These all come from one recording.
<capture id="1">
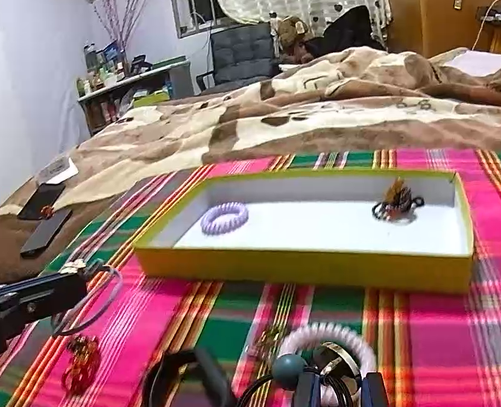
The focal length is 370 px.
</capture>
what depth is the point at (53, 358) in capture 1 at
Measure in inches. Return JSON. {"value_in": 10.4}
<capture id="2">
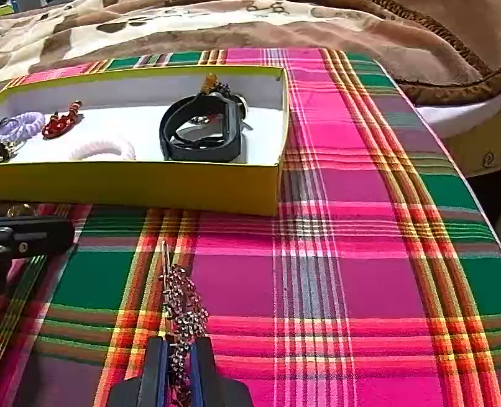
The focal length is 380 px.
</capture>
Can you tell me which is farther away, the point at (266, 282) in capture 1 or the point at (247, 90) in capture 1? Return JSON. {"value": "point at (247, 90) in capture 1"}
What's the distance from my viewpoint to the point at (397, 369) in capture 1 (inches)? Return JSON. {"value_in": 7.1}
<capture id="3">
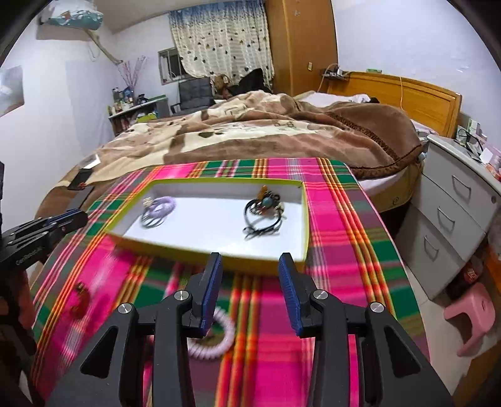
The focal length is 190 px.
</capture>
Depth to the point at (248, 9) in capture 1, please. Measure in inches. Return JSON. {"value_in": 97.1}
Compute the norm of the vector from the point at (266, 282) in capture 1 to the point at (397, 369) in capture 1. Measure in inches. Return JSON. {"value_in": 5.1}
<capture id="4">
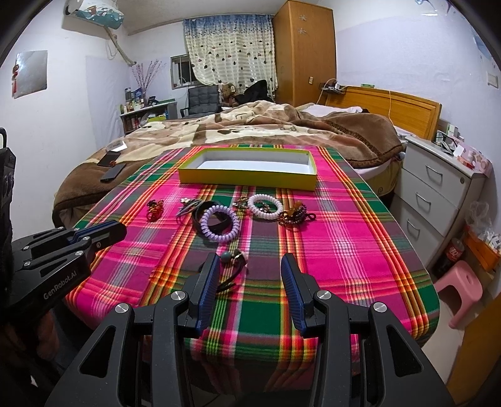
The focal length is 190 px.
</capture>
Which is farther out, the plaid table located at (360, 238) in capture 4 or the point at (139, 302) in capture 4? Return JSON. {"value": "plaid table located at (360, 238) in capture 4"}
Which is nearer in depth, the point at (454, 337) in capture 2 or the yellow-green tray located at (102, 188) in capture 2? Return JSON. {"value": "point at (454, 337) in capture 2"}
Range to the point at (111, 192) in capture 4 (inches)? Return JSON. {"value_in": 14.8}
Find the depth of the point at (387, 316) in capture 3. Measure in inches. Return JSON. {"value_in": 2.2}
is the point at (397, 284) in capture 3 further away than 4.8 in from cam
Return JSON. {"value": true}
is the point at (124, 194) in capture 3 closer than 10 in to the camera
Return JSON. {"value": false}
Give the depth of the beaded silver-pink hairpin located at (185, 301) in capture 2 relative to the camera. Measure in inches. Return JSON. {"value_in": 5.4}
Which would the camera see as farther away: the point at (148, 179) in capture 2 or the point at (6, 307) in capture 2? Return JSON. {"value": "point at (148, 179) in capture 2"}
